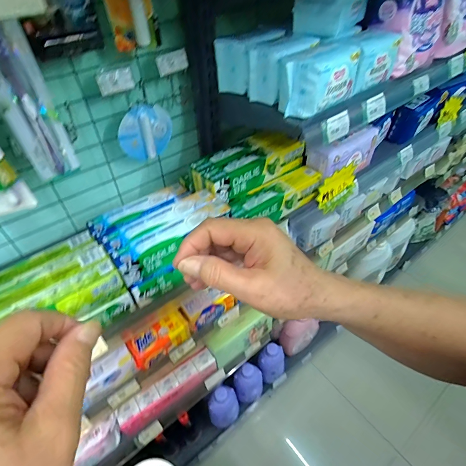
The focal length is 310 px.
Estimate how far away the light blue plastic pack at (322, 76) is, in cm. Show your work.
Edges: (284, 115), (359, 47)
Physical span ≈ 16.4 cm
Span in pixels = sqrt((359 - 284)^2 + (115 - 47)^2) = 101 px
Depth = focal length * physical span / span in pixels = 310 * 16.4 / 101 = 50.3 cm
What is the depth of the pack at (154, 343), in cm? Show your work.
Edges: (132, 357), (185, 318)
Physical span ≈ 13.2 cm
Span in pixels = sqrt((185 - 132)^2 + (357 - 318)^2) = 66 px
Depth = focal length * physical span / span in pixels = 310 * 13.2 / 66 = 62.0 cm
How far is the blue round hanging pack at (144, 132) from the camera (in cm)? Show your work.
Edges: (144, 103), (144, 161)
Physical span ≈ 11.1 cm
Span in pixels = 161 - 103 = 58 px
Depth = focal length * physical span / span in pixels = 310 * 11.1 / 58 = 59.3 cm
